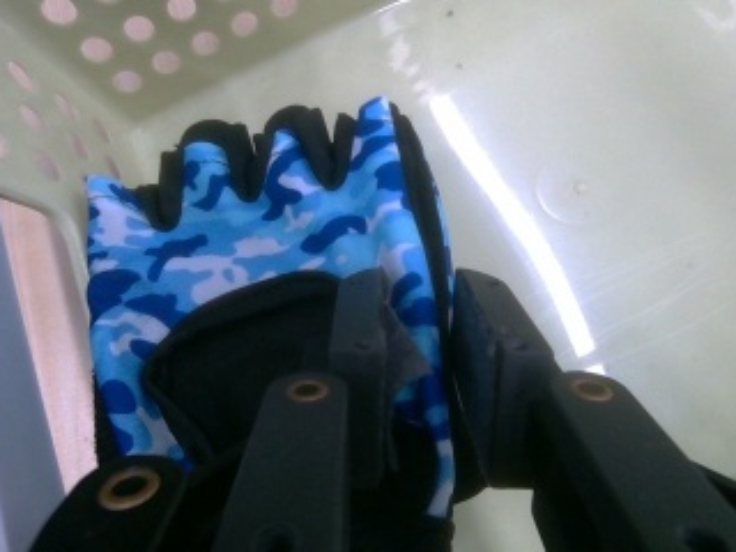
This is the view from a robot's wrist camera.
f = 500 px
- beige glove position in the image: beige glove not found
